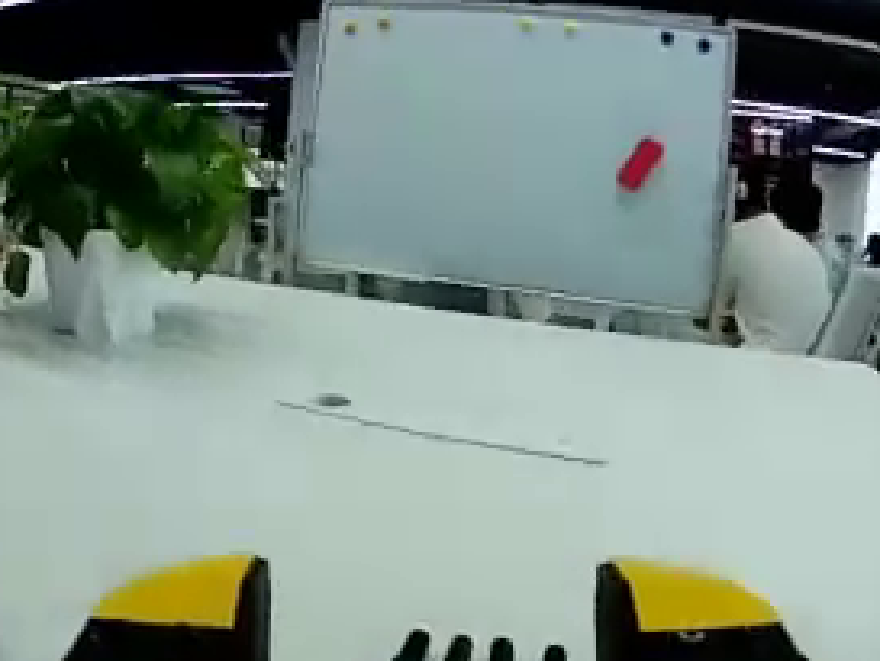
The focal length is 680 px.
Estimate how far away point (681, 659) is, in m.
0.073
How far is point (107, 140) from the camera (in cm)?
67.4
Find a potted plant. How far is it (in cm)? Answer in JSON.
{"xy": [111, 178], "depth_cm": 67.5}
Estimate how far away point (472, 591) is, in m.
0.317
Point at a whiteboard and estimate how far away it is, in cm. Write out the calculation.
Position in the image: (475, 130)
Opposite edges: (503, 284), (534, 9)
Apparent size = sqrt((534 - 503)**2 + (284 - 9)**2) = 277 px
Real size ~ 58.5 cm
Depth = focal length * real size / apparent size = 680 * 58.5 / 277 = 143.6 cm
